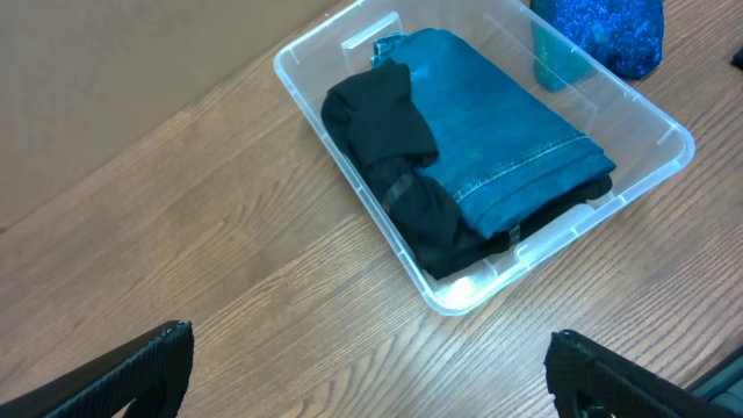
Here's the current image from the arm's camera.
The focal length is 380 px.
1. To grab the jeans at (517,157), do I steer left or right?
Right
2. lateral delta fingertips to the container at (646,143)
Right 26.7 centimeters
3. How far forward of the tool tip is the container, along the tool axis?
About 28.7 centimeters
